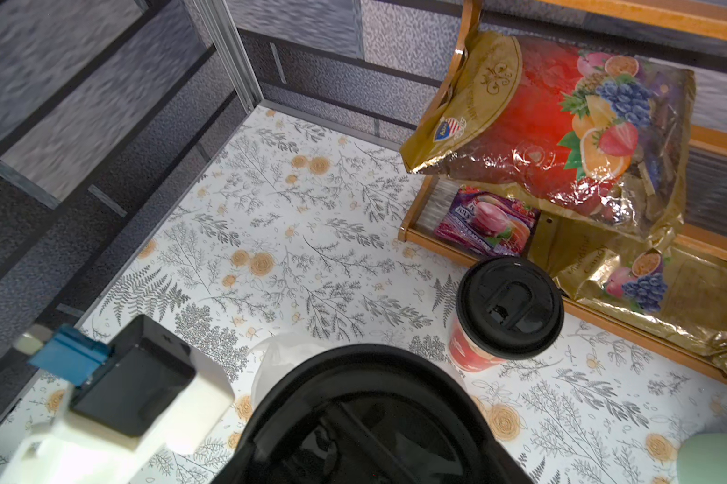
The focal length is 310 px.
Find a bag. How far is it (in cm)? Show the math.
Pixel: (562, 122)
Opposite edges: (536, 206), (576, 48)
Size in the image = √((576 − 536)² + (206 − 48)²) = 163 px
True size ≈ 16.0 cm
Distance from the camera = focal length × true size ÷ size in the image = 310 × 16.0 ÷ 163 = 30.4 cm
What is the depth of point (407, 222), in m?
0.47
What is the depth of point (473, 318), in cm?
26.8
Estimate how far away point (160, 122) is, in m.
0.54
